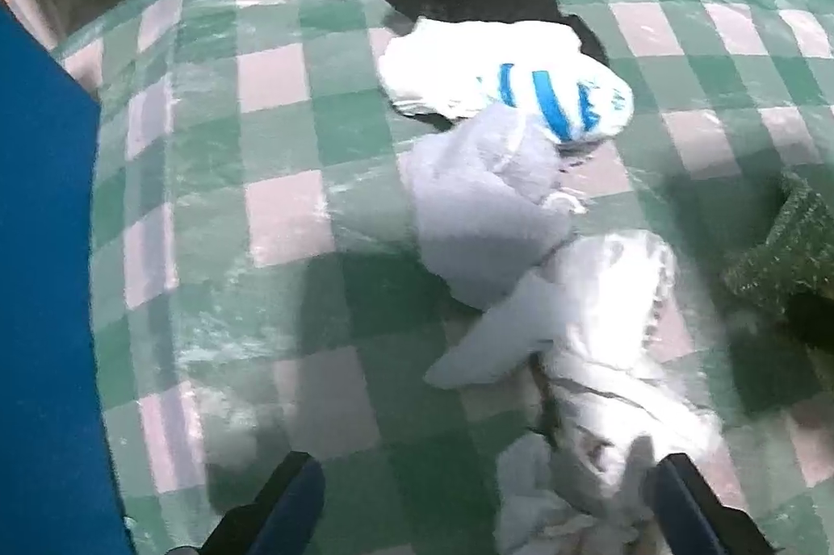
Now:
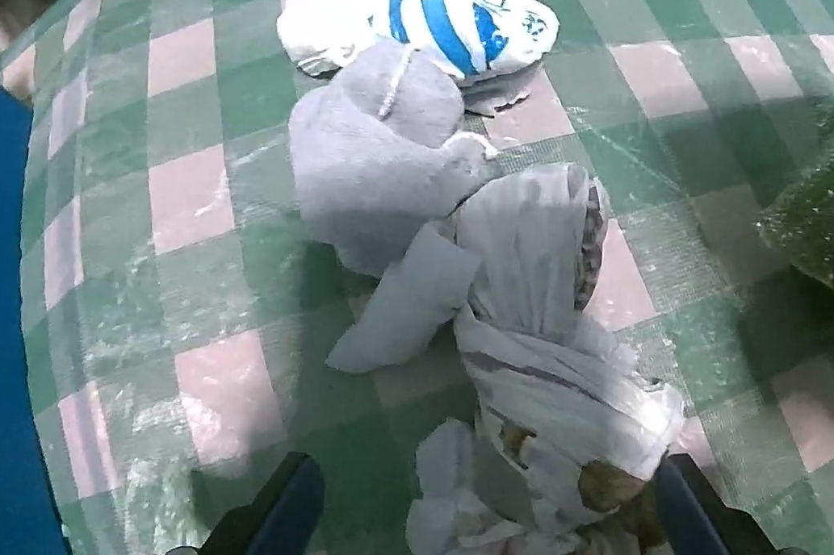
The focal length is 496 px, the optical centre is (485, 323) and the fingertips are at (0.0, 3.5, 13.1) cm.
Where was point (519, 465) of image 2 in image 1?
[597, 469]
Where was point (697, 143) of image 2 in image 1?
[731, 205]
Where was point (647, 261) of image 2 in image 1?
[688, 306]
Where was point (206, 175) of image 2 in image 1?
[304, 197]
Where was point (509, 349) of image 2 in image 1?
[592, 377]
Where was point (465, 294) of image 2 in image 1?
[557, 329]
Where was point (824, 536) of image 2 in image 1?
[821, 540]
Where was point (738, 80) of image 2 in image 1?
[767, 147]
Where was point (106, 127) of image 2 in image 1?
[196, 137]
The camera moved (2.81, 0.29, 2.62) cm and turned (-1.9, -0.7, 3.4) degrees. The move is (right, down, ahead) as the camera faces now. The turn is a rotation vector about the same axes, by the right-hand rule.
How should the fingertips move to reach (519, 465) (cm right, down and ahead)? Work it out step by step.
In image 1: (597, 469)
Lens distortion: too large to triangulate
Depth ≈ 10.6 cm
Right of the camera = (x - centre x) * depth / focal length = (519 - 485) * 10.6 / 496 = 0.7 cm
Down from the camera = (y - centre y) * depth / focal length = (465 - 323) * 10.6 / 496 = 3.0 cm
From the fingertips = (right, down, depth) - fingertips = (0.7, 3.0, 10.6) - (0.0, 3.5, 13.1) = (0.7, -0.5, -2.5) cm
Between the fingers? yes
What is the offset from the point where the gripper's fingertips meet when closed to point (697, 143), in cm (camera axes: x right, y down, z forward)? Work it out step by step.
In image 1: (731, 205)
Lens distortion: too large to triangulate
Depth ≈ 16.6 cm
Right of the camera ≈ 8.0 cm
Down from the camera ≈ -6.8 cm
From the fingertips = (right, down, depth) - fingertips = (8.0, -6.8, 16.6) - (0.0, 3.5, 13.1) = (8.0, -10.3, 3.5) cm
Between the fingers? no
